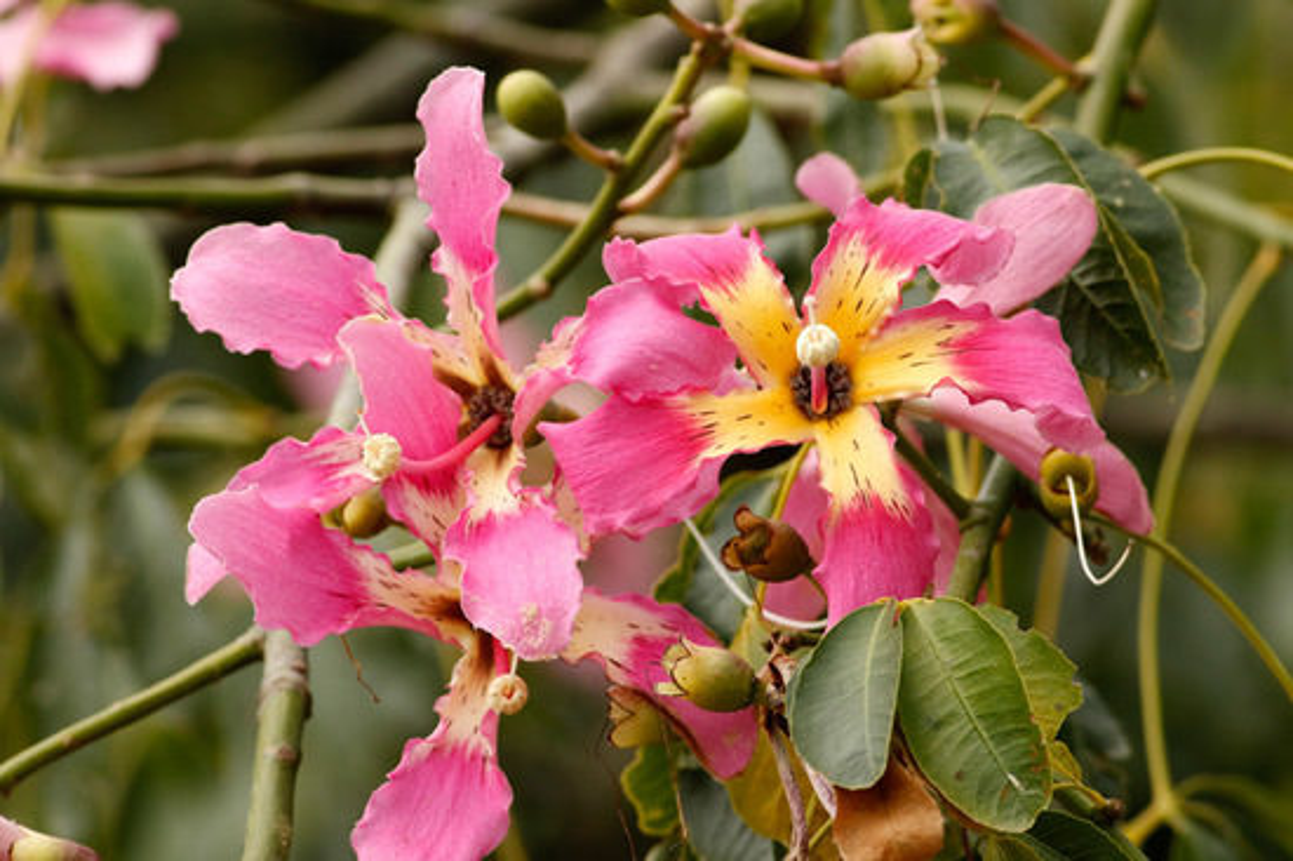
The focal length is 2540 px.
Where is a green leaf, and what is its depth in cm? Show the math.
Pixel: (972, 716)
Opposite edges: (925, 601), (1016, 829)
Size in pixels = √((1016 - 925)² + (829 - 601)²) = 245 px
True size ≈ 5.0 cm
Depth = focal length × true size / size in pixels = 2540 × 5.0 / 245 = 51.8 cm
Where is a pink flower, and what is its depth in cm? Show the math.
Pixel: (821, 379)
Opposite edges: (544, 426), (1066, 351)
Size in pixels = √((1066 - 544)² + (426 - 351)²) = 527 px
True size ≈ 11.3 cm
Depth = focal length × true size / size in pixels = 2540 × 11.3 / 527 = 54.5 cm
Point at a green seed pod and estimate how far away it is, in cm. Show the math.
Pixel: (887, 64)
Opposite edges: (840, 74), (941, 57)
Size in pixels = √((941 - 840)² + (74 - 57)²) = 102 px
True size ≈ 2.5 cm
Depth = focal length × true size / size in pixels = 2540 × 2.5 / 102 = 62.3 cm
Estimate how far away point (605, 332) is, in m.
0.536
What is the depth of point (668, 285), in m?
0.544
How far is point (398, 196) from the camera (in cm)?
86.6
